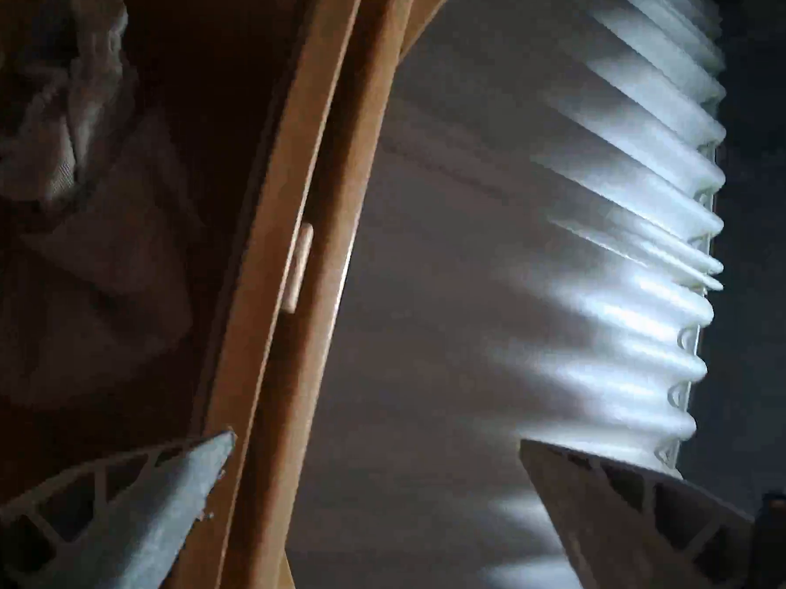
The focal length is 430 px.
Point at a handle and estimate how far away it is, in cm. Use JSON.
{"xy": [301, 266], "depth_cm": 19.1}
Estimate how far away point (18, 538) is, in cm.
5.6
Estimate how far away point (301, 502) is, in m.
1.02
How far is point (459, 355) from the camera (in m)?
1.19
